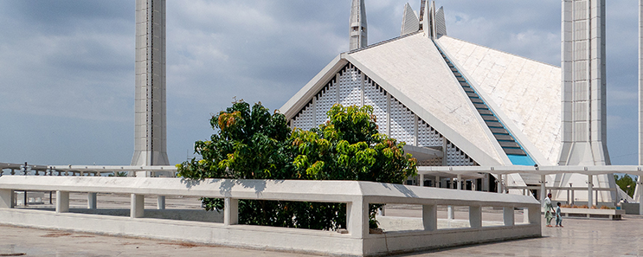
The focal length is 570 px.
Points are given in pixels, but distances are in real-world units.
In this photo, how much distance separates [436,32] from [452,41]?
282 centimetres

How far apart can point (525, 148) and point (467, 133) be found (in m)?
4.06

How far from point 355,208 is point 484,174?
107 feet

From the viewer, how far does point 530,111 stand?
42.2m

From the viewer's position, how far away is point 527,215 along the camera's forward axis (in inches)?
623

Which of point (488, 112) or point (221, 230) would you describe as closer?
point (221, 230)

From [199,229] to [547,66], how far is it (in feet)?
142

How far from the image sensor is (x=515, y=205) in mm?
14174

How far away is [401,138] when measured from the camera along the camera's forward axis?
132 feet

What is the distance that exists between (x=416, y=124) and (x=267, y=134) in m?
28.7

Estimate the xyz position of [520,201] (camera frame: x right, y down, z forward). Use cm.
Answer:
(512, 187, 1453)

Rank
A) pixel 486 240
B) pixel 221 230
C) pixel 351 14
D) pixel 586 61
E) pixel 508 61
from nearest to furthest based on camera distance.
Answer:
pixel 221 230, pixel 486 240, pixel 586 61, pixel 508 61, pixel 351 14

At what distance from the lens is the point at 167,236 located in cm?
1123

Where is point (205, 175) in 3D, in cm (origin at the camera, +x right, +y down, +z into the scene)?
(-245, 99, 1197)

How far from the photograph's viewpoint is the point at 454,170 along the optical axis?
30.4m

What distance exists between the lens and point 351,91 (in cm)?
4270

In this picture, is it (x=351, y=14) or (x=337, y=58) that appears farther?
(x=351, y=14)

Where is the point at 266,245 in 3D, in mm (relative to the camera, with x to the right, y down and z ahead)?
(-977, 2061, 9974)

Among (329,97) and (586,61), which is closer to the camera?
(586,61)

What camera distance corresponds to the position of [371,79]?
4080cm

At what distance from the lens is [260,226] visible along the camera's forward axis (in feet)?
34.2

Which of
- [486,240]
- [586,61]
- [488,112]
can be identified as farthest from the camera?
[488,112]

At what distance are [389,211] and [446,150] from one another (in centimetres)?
1317
